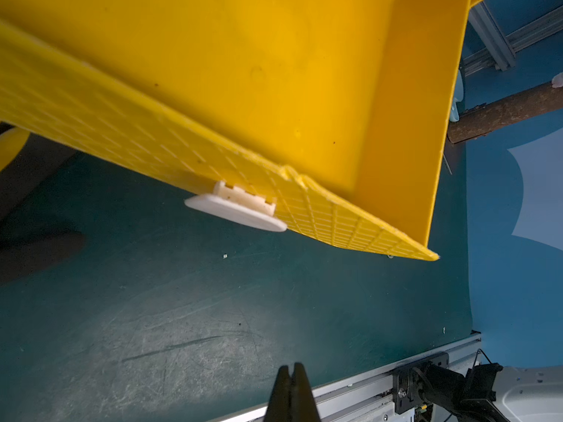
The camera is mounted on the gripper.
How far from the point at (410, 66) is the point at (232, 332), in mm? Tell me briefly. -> Around 267 millimeters.
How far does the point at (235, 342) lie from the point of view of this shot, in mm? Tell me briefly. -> Maybe 264 millimeters.
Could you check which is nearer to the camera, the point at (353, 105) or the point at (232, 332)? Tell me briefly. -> The point at (353, 105), it seems.
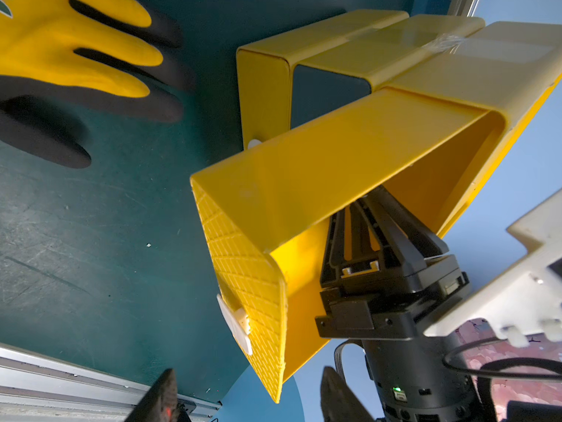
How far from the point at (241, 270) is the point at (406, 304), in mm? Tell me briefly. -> Around 92 millimeters.
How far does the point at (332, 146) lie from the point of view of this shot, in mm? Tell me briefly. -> Maybe 130 millimeters.
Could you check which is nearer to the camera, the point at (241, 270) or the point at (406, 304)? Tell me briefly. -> The point at (241, 270), it seems.
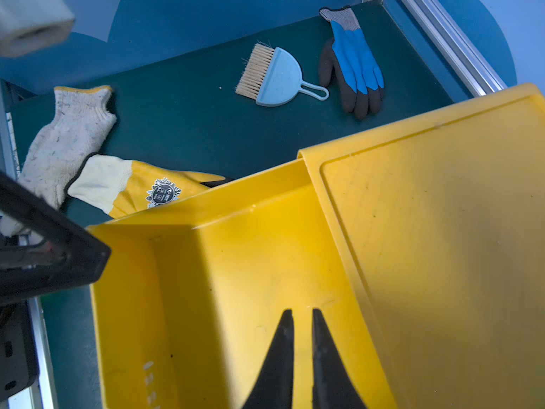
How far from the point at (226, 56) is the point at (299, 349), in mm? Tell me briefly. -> Around 477 millimeters.
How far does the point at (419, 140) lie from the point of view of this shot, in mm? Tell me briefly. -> Maybe 151 millimeters.
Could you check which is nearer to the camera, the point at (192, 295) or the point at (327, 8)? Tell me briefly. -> The point at (192, 295), it seems.
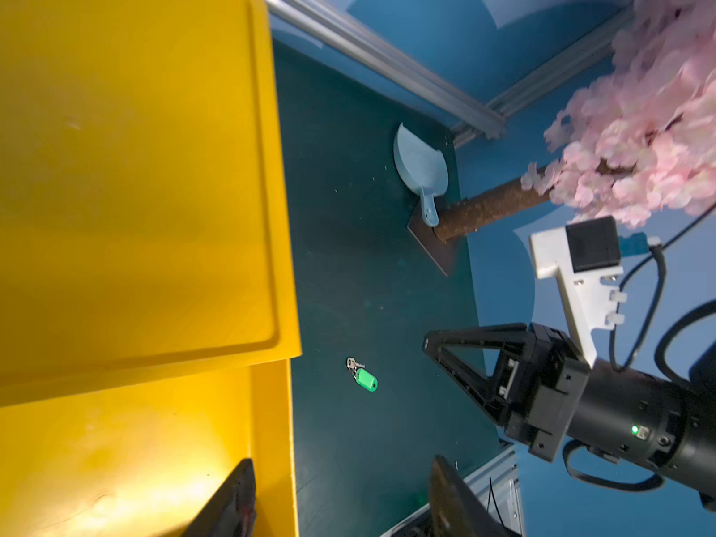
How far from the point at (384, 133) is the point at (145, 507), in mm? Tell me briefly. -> Around 581 millimeters.
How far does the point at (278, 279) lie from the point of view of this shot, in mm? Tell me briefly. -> Maybe 162 millimeters.
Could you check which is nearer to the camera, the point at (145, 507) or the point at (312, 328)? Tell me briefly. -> The point at (145, 507), it seems.
